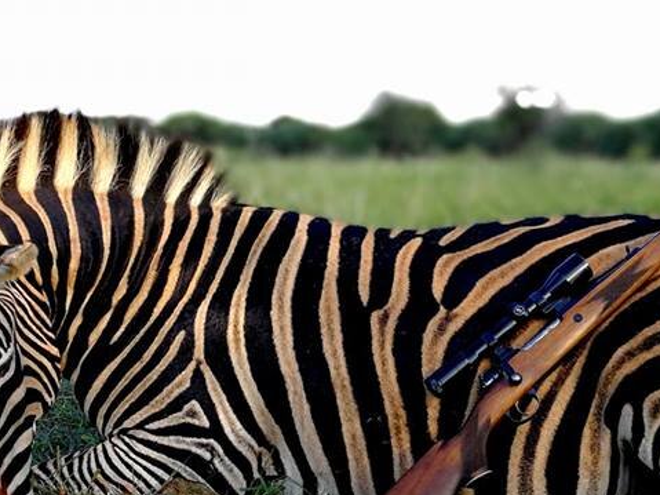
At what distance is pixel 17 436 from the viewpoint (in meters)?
3.41

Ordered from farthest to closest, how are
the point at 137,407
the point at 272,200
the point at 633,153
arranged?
the point at 633,153
the point at 272,200
the point at 137,407

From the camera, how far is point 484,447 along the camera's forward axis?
121 inches

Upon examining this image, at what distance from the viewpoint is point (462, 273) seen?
3.56m

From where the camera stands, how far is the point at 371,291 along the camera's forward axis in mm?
3592

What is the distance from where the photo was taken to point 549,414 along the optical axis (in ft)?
10.8

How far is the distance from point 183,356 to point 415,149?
19.3m

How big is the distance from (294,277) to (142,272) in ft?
2.00

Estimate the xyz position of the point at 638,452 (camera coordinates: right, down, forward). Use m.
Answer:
(1.10, 0.73, 3.20)

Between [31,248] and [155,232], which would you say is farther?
[155,232]

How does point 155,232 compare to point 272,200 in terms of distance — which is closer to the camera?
point 155,232

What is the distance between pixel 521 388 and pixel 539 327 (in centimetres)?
25

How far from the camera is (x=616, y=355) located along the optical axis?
10.6 feet

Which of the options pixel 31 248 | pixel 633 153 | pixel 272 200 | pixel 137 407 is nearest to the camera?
pixel 31 248

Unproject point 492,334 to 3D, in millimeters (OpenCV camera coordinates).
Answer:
(572, 305, 3209)

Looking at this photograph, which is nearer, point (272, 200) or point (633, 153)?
point (272, 200)

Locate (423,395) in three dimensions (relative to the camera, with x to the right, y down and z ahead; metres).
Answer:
(0.35, 0.55, 3.40)

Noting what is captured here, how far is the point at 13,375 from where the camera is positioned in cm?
333

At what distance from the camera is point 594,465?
3296 mm

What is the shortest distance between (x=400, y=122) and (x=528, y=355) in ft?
77.5

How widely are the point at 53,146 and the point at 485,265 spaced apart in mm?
1822

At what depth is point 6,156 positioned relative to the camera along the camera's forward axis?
3.75 metres

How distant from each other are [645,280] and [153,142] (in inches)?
82.3
